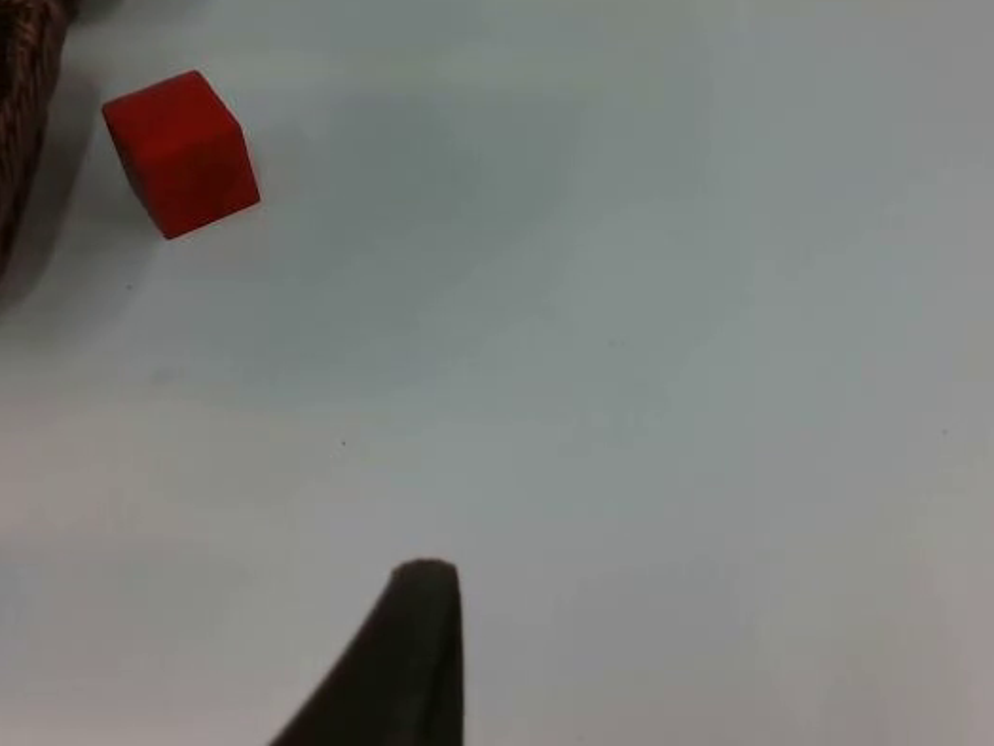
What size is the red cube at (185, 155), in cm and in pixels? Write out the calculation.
True span ≈ 6.8 cm
Opposite edges: (155, 83), (213, 222)
Apparent span = √((213 - 155)² + (222 - 83)²) = 151 px
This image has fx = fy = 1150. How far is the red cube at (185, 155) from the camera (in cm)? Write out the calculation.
Depth = focal length × true span / apparent span = 1150 × 6.8 / 151 = 51.8 cm
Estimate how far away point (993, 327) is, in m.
0.498
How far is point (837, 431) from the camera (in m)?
0.466
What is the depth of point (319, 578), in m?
0.432
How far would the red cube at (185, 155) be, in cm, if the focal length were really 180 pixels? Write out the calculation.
Depth = focal length × true span / apparent span = 180 × 6.8 / 151 = 8.1 cm
